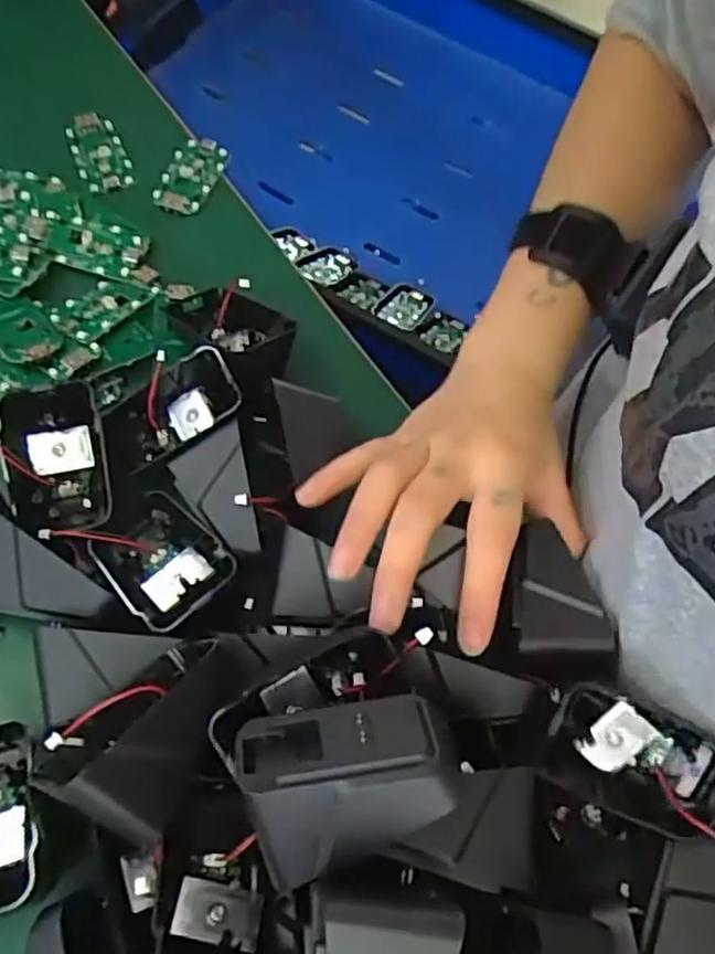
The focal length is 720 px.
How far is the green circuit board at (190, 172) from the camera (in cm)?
45.1
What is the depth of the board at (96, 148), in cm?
45.3
